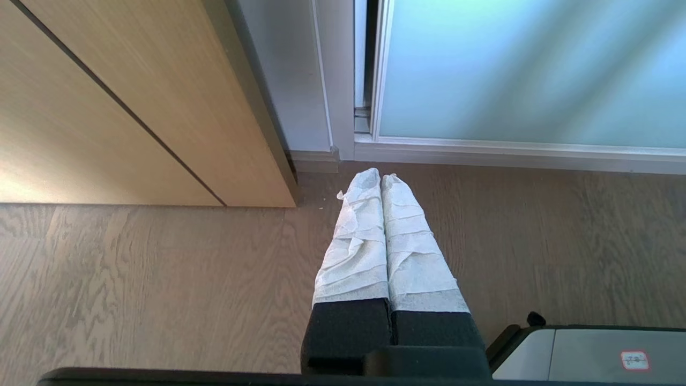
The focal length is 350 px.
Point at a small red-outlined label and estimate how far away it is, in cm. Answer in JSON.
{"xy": [634, 358], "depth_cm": 43.5}
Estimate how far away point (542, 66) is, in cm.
54.0
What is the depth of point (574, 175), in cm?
80.9
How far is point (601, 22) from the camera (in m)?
0.464
